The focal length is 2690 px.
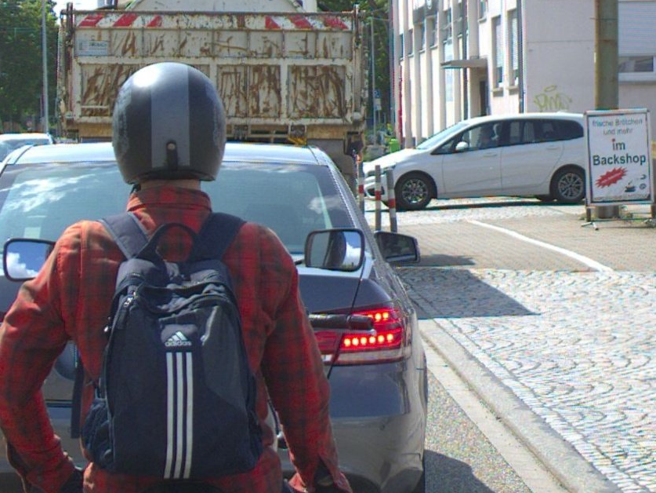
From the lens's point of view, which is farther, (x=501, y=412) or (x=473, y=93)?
(x=473, y=93)

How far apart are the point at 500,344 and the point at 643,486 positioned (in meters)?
7.27

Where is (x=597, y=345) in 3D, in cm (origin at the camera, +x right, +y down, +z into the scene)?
(180, 65, 1801)

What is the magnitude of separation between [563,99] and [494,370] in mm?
33917

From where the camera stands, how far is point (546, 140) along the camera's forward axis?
47.1 meters

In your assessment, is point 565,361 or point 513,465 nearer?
point 513,465

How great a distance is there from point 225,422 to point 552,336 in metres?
13.8

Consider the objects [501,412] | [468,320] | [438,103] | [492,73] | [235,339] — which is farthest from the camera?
[438,103]

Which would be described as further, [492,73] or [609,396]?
[492,73]

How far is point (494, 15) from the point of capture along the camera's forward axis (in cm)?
6004

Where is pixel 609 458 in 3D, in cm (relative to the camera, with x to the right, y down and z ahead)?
(127, 95, 1222)

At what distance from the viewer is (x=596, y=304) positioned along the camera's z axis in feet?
72.1

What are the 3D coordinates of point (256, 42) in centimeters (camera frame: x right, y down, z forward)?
(-59, -167, 2213)

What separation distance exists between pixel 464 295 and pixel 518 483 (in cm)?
1149

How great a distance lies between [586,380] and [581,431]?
2444mm

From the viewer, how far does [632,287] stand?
23.4 meters

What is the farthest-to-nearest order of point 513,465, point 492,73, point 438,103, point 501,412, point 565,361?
point 438,103 > point 492,73 > point 565,361 > point 501,412 > point 513,465

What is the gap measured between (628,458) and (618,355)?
200 inches

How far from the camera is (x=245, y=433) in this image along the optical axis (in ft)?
17.1

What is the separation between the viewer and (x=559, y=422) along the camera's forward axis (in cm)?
1382

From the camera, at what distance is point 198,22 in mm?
22095

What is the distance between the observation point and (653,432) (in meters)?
13.2

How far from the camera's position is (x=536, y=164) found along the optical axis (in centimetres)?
4703
